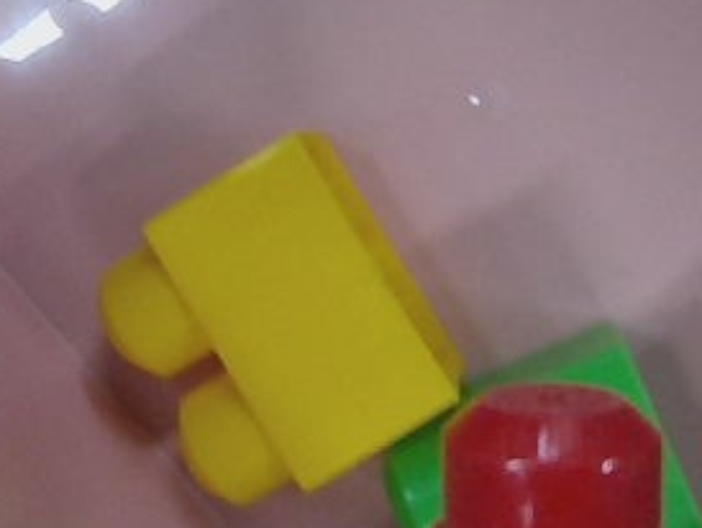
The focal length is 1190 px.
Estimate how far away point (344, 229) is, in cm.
24.1
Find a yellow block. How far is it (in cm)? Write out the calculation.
Position in the image: (288, 278)
Endpoints: (193, 196), (356, 463)
Size in pixels = √((356 − 193)² + (463 − 196)²) = 313 px
True size ≈ 6.4 cm
Distance = focal length × true size / size in pixels = 1190 × 6.4 / 313 = 24.3 cm
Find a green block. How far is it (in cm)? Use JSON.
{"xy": [595, 357], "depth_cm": 24.3}
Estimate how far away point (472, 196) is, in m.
0.274
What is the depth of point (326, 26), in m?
0.274
